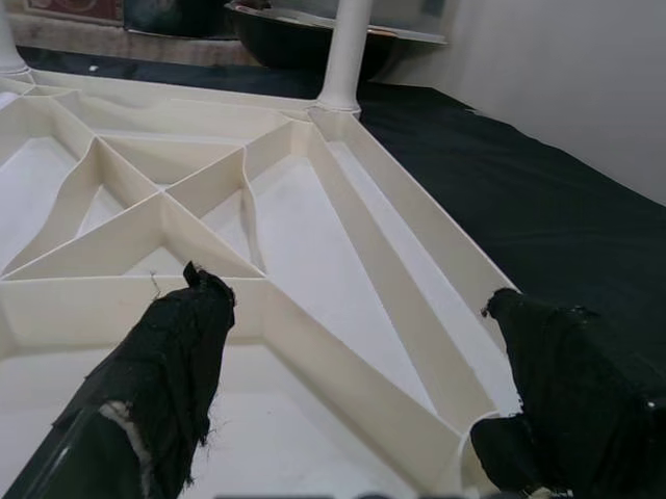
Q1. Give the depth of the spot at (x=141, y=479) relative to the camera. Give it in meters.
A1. 0.063

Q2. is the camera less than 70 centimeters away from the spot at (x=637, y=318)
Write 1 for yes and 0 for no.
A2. 1

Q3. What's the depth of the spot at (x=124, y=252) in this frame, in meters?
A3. 0.215

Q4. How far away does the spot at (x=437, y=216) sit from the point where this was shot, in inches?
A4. 11.0

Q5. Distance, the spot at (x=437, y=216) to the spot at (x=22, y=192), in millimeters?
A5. 263

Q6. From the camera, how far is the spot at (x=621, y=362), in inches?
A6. 2.6

